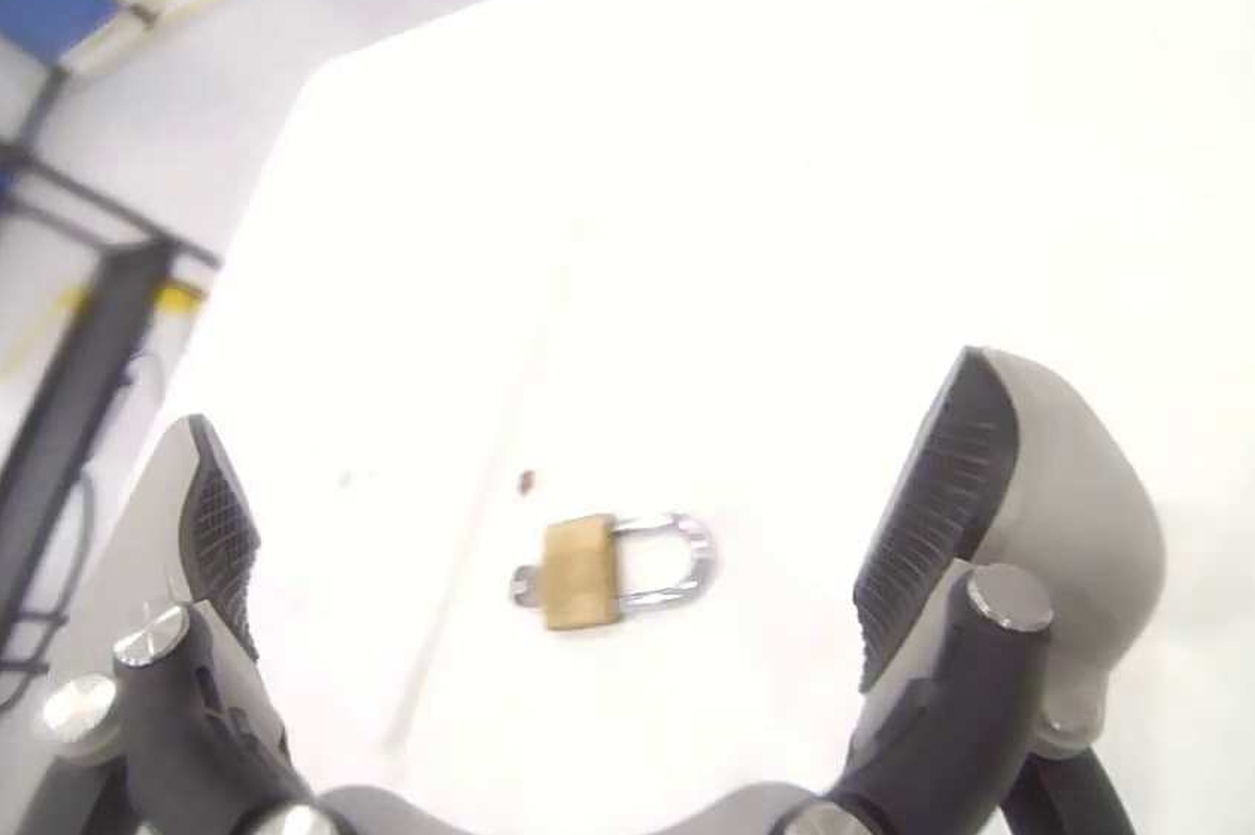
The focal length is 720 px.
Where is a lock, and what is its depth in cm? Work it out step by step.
Position in the image: (578, 580)
Endpoints: (604, 515), (619, 620)
Size in pixels = sqrt((619 - 604)^2 + (620 - 515)^2) = 106 px
Actual size ≈ 4.3 cm
Distance from the camera = focal length * actual size / size in pixels = 720 * 4.3 / 106 = 29.2 cm
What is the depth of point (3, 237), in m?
3.774
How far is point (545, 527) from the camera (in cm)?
32.8
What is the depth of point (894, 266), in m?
0.277
